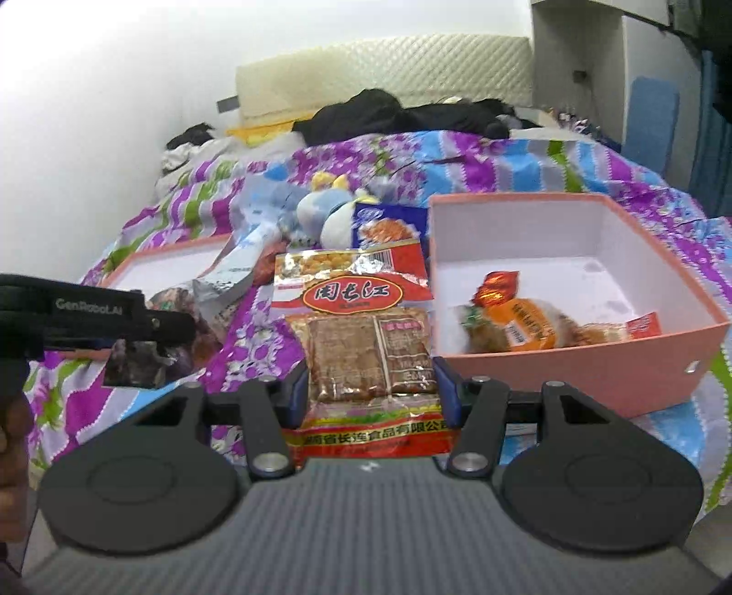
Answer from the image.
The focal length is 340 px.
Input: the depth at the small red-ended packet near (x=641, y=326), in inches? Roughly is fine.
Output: 13 in, roughly.
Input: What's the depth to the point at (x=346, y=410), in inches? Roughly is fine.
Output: About 5 in from the camera.
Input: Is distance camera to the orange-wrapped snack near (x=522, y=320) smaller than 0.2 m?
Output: No.
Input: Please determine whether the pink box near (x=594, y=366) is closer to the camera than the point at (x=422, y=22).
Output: Yes.
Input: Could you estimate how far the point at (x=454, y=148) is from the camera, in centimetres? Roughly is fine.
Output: Depth: 77 cm.
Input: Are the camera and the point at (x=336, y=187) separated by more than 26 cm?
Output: Yes.
